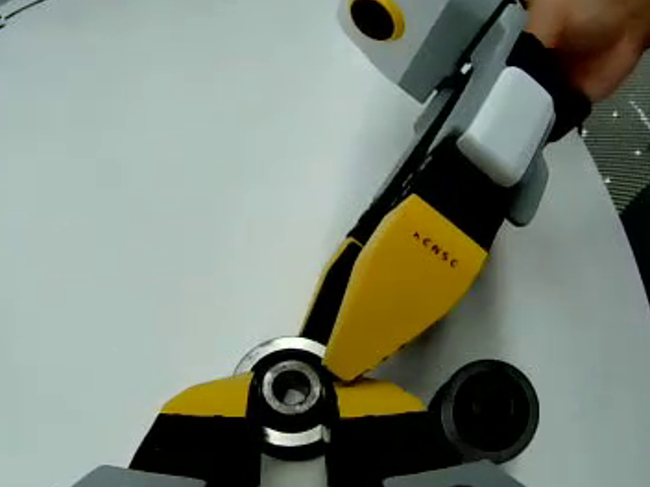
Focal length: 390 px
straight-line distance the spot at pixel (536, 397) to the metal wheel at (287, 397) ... 9 centimetres
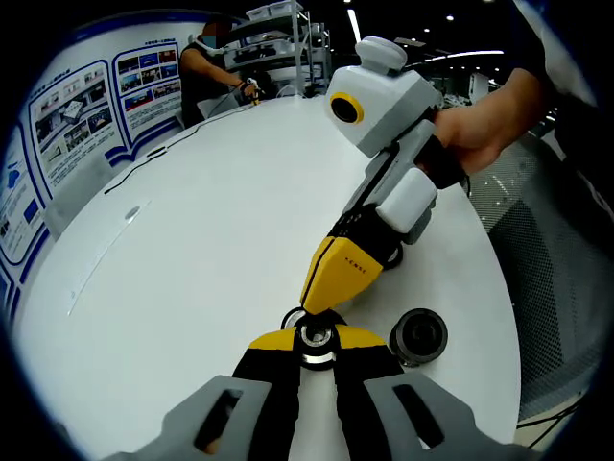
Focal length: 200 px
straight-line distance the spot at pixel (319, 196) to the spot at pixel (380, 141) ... 14 centimetres
